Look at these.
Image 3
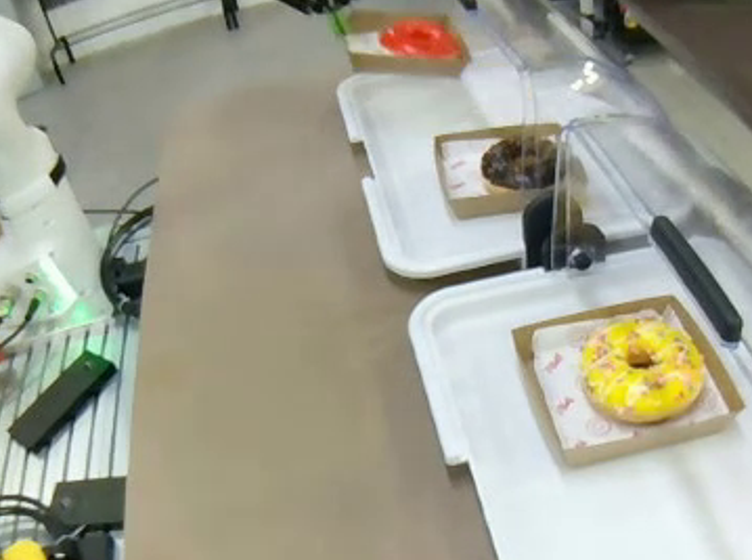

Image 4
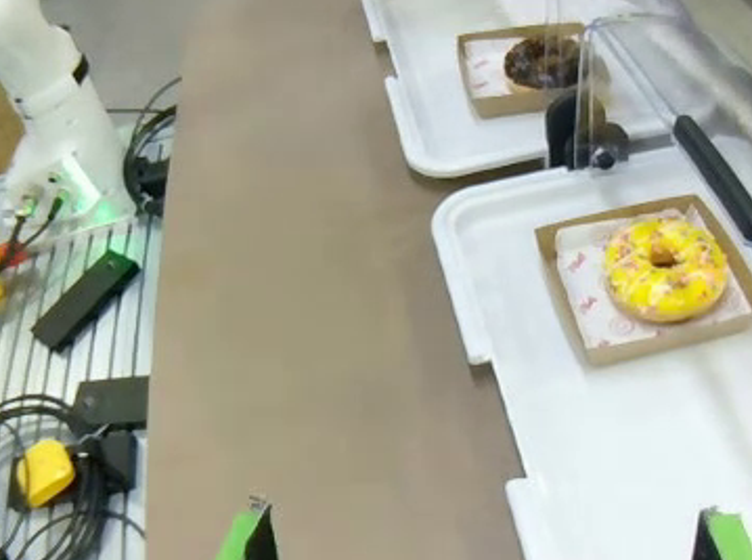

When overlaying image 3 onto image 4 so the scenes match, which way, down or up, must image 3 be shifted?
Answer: up
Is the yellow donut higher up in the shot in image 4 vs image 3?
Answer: yes
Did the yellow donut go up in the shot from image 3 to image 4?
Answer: yes
